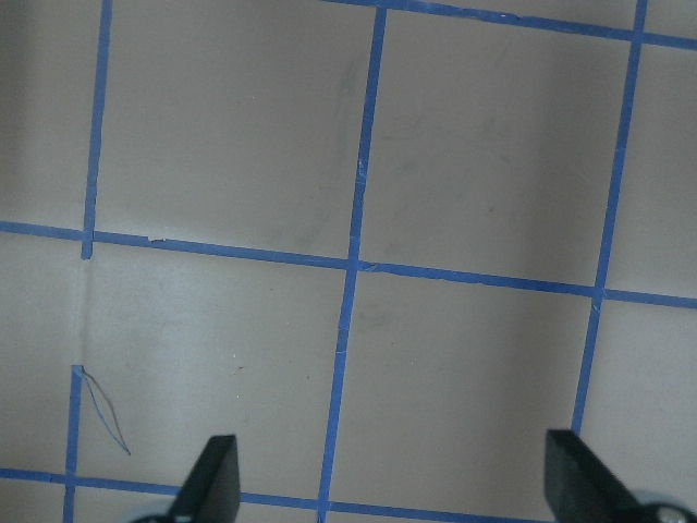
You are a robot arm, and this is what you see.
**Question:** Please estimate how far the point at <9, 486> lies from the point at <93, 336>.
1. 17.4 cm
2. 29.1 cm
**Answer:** 1

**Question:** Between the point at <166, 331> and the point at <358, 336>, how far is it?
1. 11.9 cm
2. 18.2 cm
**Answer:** 2

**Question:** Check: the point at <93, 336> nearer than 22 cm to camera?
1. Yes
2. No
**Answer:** 2

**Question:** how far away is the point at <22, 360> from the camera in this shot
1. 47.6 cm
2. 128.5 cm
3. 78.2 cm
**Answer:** 1

